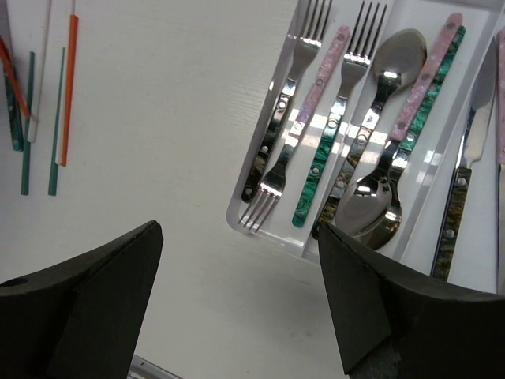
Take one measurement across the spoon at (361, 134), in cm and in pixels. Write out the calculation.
True size ≈ 21.0 cm
Endpoints: (312, 234), (414, 30)
Size in pixels = √((414 - 312)² + (234 - 30)²) = 228 px
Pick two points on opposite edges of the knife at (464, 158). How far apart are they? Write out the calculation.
True size ≈ 1.6 cm
Endpoints: (457, 157), (476, 161)
Size in pixels = √((476 - 457)² + (161 - 157)²) = 19 px
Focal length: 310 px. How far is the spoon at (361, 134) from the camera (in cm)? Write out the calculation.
Distance = focal length × true size / size in pixels = 310 × 21.0 / 228 = 28.6 cm
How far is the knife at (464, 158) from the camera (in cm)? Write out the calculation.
Distance = focal length × true size / size in pixels = 310 × 1.6 / 19 = 26.1 cm
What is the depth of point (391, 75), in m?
0.277
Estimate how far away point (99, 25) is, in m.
0.375
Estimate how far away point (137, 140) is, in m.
0.363
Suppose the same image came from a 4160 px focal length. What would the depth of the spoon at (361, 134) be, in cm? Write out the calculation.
Distance = focal length × true size / size in pixels = 4160 × 21.0 / 228 = 383.2 cm
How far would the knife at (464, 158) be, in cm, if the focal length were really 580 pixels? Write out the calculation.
Distance = focal length × true size / size in pixels = 580 × 1.6 / 19 = 48.8 cm
